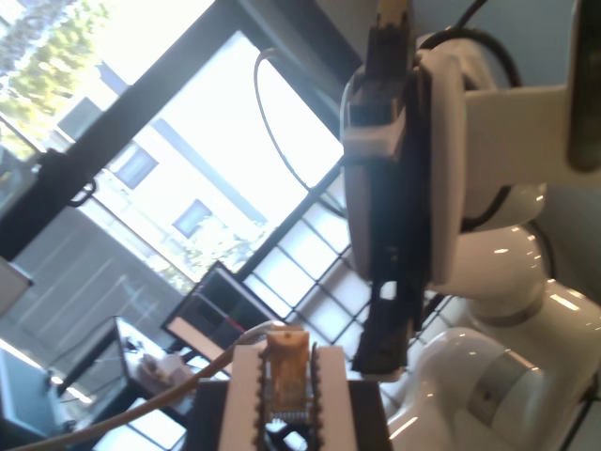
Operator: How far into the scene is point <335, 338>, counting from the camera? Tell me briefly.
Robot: I'd estimate 3.25 metres.
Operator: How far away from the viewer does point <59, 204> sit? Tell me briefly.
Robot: Roughly 2.73 metres.
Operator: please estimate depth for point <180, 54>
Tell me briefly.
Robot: Roughly 2.87 metres.
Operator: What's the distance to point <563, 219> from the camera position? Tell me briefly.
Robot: 2.96 metres.
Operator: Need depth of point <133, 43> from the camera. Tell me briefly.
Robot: I'd say 2.89 metres.
